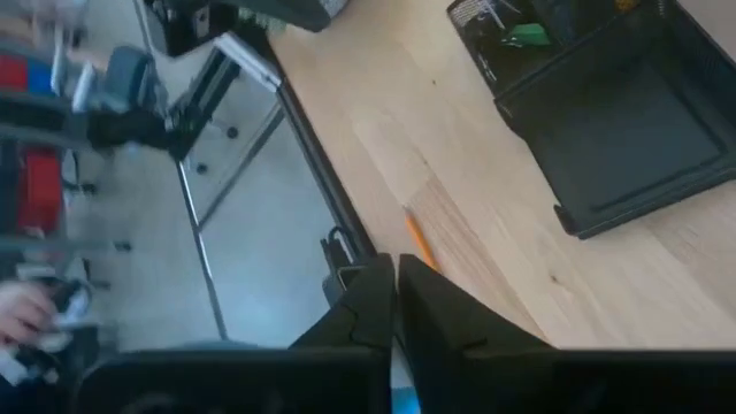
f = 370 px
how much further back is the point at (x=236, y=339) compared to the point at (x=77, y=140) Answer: Approx. 1.36 m
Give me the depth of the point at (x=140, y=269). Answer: Approx. 2.79 m
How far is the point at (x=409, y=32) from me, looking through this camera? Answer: Approx. 0.37 m
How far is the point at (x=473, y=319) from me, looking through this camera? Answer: Approx. 0.07 m
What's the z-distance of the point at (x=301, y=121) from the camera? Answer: Approx. 0.47 m
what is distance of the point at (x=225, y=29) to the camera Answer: Approx. 0.24 m
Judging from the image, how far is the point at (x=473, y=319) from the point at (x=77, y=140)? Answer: Approx. 0.67 m
